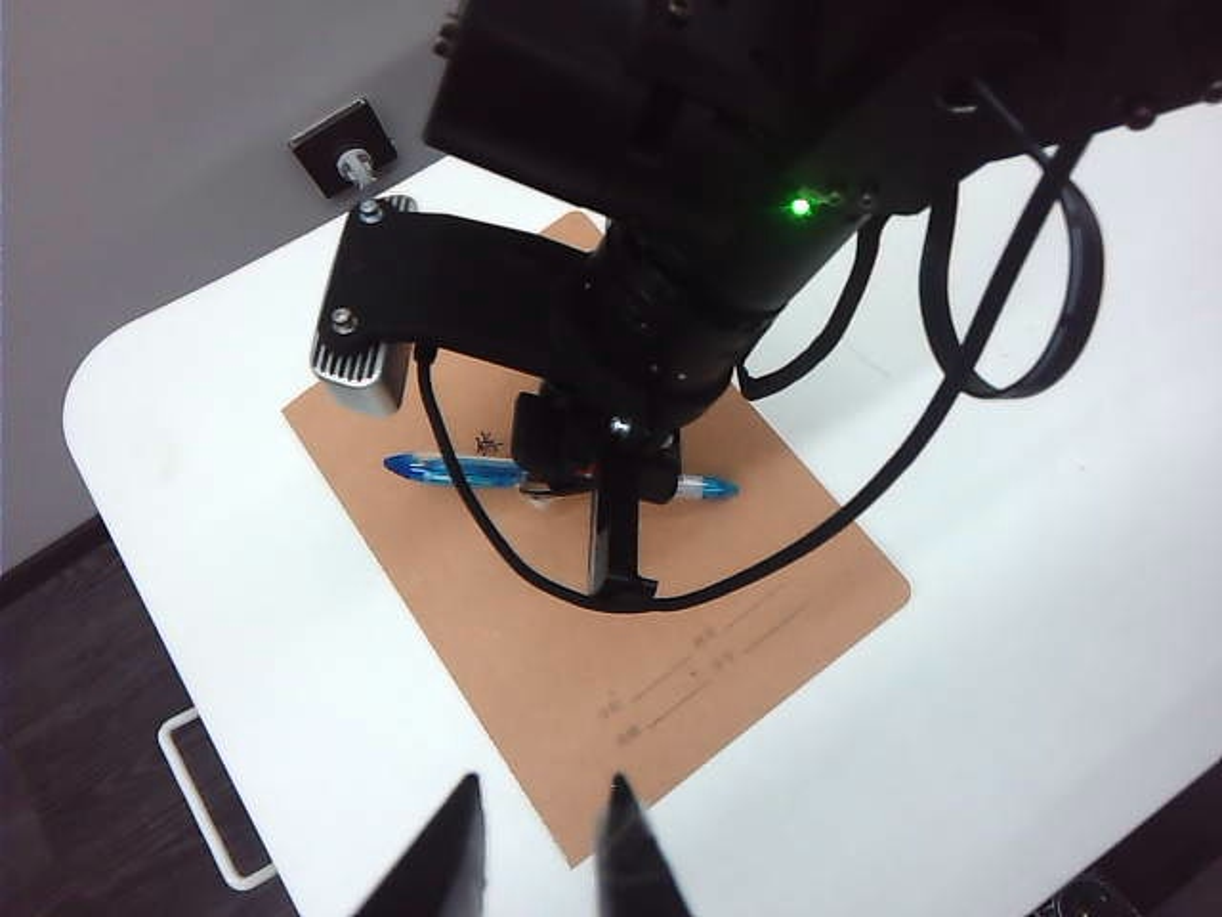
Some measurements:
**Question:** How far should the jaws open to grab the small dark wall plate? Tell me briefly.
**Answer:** Looks like 0.089 m.

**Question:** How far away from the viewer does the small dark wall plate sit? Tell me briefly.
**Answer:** Roughly 0.879 m from the viewpoint.

